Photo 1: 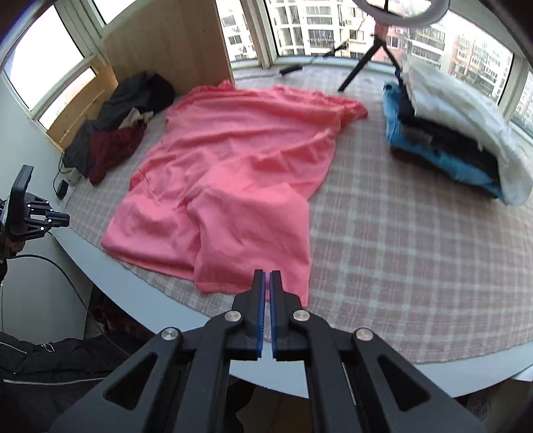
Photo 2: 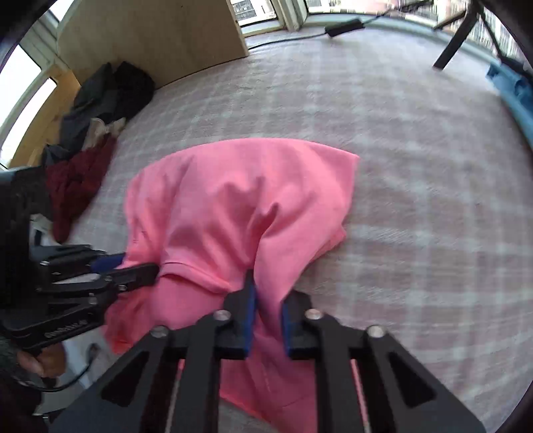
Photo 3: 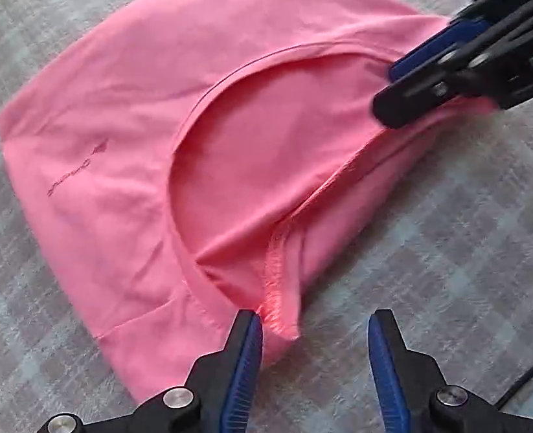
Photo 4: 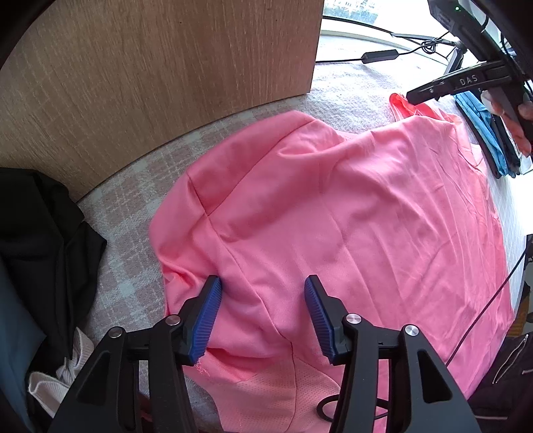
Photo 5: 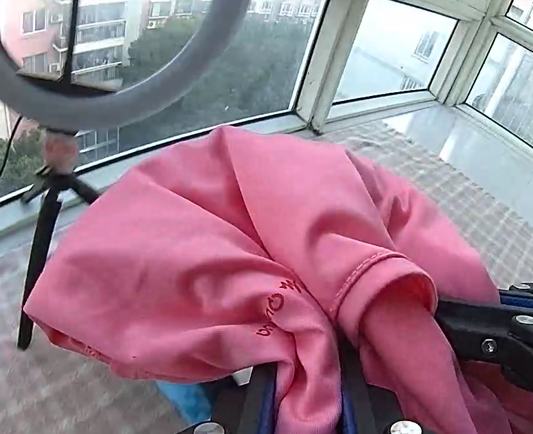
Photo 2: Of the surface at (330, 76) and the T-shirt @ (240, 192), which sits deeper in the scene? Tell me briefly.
I think the surface at (330, 76).

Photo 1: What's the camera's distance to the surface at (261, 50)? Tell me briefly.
That's 47.8 centimeters.

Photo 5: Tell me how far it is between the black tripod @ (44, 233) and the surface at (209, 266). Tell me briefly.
Around 29.2 centimeters.

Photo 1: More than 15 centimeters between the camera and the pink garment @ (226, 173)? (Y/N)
Y

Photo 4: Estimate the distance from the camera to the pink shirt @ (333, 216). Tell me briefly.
It's roughly 14.4 centimeters from the lens.

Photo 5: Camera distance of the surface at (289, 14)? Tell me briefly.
Roughly 65.6 centimeters from the viewpoint.

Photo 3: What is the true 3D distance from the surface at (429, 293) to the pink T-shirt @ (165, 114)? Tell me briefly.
Roughly 15.9 centimeters.

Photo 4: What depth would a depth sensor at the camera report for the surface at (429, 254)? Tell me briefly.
The surface at (429, 254) sits about 14.3 centimeters away.

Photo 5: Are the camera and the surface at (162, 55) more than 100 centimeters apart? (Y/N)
N

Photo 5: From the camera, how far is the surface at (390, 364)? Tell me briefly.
I'd estimate 11.3 centimeters.

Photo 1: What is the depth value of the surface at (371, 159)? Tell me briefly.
About 31.0 centimeters.

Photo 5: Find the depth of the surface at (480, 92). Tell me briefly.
I'd say 124.7 centimeters.

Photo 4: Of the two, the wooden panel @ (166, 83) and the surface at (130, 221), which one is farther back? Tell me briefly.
Looks like the surface at (130, 221).

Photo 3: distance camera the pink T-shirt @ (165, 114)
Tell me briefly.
Roughly 19.7 centimeters.

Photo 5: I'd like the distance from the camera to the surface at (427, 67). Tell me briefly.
Maybe 116.4 centimeters.

